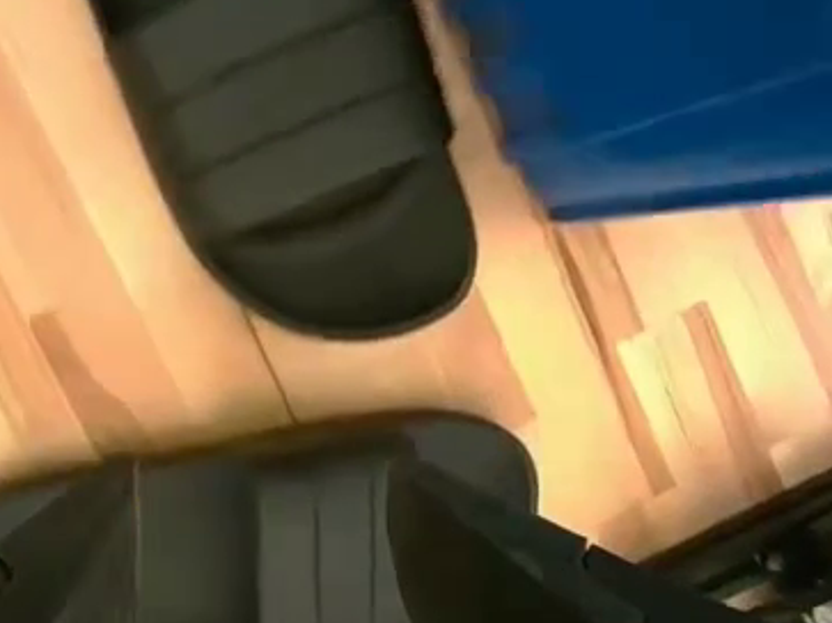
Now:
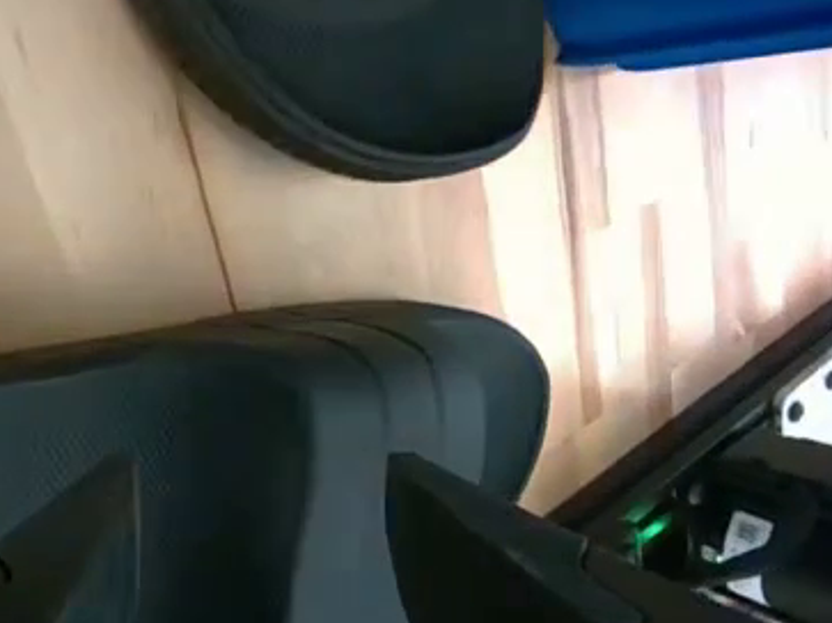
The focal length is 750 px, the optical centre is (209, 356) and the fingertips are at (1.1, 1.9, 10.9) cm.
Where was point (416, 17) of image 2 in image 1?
[371, 242]
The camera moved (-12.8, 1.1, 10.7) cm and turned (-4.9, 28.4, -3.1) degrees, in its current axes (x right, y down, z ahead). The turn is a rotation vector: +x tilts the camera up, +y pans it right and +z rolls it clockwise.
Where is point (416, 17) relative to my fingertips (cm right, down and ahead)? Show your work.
Match in image 1: (371, 242)
Lens distortion: small
With the camera's turn undone = (371, 242) rotated by (4.9, -28.4, 3.1) degrees = (-1, 171)
Shift in x = -1 − 416 = -417 px
Pixels from centre = -1 − 209 = -210 px
Depth = (focal length × move right − pixels from centre × move ahead) / shift = (750 × (-12.8) − (-210) × 10.7) / (-417) = (-9600 − (-2247)) / (-417) = -7353 / (-417) = 17.6 cm
Right of the camera = (x − centre x) × depth / focal length = (416 − 209) × 17.6 / 750 = 4.9 cm
Down from the camera = (y − centre y) × depth / focal length = (17 − 356) × 17.6 / 750 = -8.0 cm
Offset = (right, down, depth) − fingertips = (4.9, -8.0, 17.6) − (1.1, 1.9, 10.9) = (3.8, -9.9, 6.7) cm
Would the fingertips close on that exact spot? no
